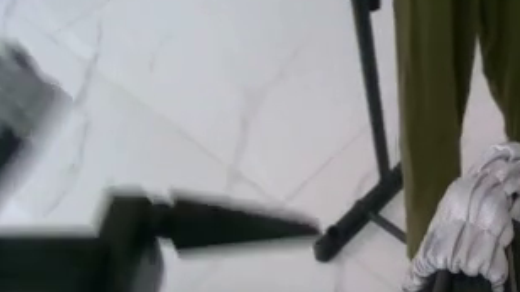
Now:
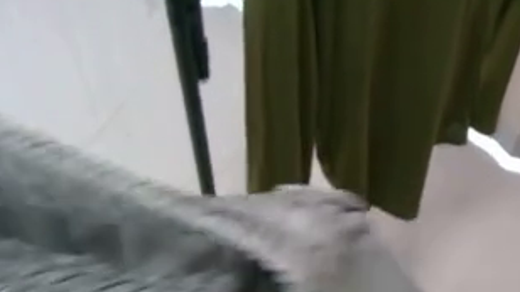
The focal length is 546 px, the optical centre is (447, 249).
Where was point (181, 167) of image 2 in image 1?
[352, 109]
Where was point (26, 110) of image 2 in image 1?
[219, 59]
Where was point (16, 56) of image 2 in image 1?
[210, 9]
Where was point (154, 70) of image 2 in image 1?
[327, 12]
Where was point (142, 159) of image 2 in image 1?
[318, 102]
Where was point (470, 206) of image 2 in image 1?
out of view
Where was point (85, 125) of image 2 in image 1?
[268, 71]
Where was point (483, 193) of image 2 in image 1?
out of view
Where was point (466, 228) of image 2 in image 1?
out of view
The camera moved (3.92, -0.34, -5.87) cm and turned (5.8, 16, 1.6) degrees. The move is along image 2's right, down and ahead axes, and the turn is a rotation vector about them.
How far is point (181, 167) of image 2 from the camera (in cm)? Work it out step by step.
Same point in image 1: (352, 109)
Lens distortion: small
Without the rotation = (352, 109) rotated by (-5.8, -16, -1.6) degrees = (183, 162)
Shift in y = 162 - 167 = -5 px, too small to triangulate
Depth by eye ≈ 123.0 cm
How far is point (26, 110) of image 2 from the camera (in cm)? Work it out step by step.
Same point in image 1: (219, 59)
Lens distortion: too large to triangulate
Depth by eye ≈ 121.2 cm
